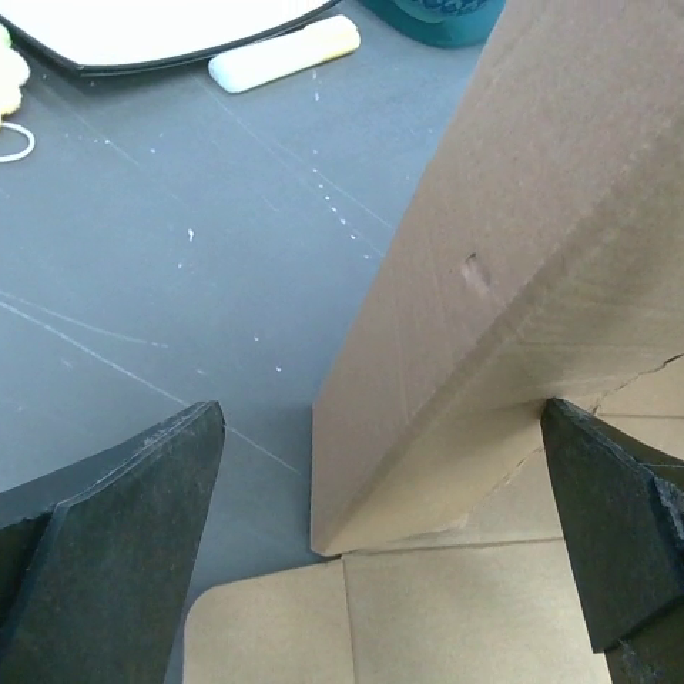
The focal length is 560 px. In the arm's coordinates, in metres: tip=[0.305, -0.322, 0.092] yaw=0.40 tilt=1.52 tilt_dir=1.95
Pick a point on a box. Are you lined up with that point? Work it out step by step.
Box: pixel (607, 248)
Spot straight below the gripper: (379, 414)
Gap right in the picture ~ 0.008 m
Gap up in the picture ~ -0.013 m (measured in the arm's xy plane; from this camera angle, the point appears above the landing spot)
Picture right, in the arm's axes = (cos(yaw), sin(yaw)) = (cos(0.40), sin(0.40)) = (0.921, 0.389)
Picture up, in the arm's axes = (-sin(yaw), cos(yaw)) = (-0.389, 0.921)
Move = gap right * picture right + gap up * picture up = 0.008 * (0.921, 0.389) + (-0.013) * (-0.389, 0.921) = (0.012, -0.009) m
Target = tip + move = (0.305, -0.322) + (0.012, -0.009) = (0.317, -0.331) m
Distance to move = sqrt(0.012**2 + (-0.009)**2) = 0.015 m
Lined up (within 0.02 m)? 0.015 < 0.02, so yes
